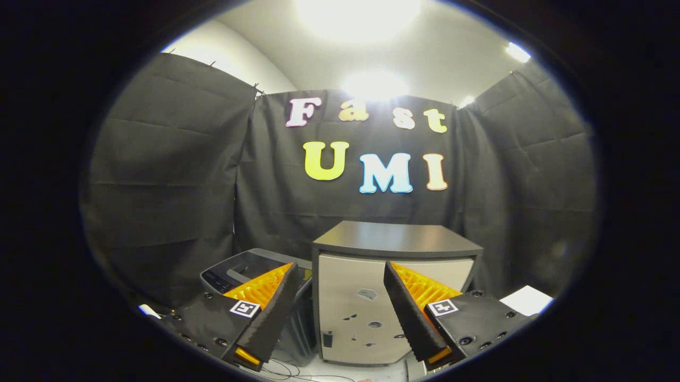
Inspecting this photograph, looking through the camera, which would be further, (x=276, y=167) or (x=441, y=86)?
(x=441, y=86)

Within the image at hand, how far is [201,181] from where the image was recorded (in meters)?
0.77

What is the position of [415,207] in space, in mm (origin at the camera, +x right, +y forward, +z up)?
(412, 968, -65)

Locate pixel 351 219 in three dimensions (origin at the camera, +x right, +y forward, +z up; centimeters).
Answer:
(3.9, 99.8, -14.1)

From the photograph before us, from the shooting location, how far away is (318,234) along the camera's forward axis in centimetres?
100.2

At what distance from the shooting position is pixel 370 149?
3.392ft

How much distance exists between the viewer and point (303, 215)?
1.01 m

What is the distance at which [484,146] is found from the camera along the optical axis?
2.620 feet

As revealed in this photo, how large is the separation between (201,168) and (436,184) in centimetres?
143.6

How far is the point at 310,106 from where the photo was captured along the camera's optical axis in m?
1.07

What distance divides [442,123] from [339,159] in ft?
2.73

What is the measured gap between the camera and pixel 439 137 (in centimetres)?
100.7

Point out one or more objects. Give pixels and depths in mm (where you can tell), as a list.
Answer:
- grey cabinet (367,275)
- washing machine (250,273): 502 mm

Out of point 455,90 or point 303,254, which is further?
point 455,90

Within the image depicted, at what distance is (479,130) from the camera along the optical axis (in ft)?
2.71

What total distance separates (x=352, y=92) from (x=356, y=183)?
81.5 cm

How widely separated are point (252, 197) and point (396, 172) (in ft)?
2.94
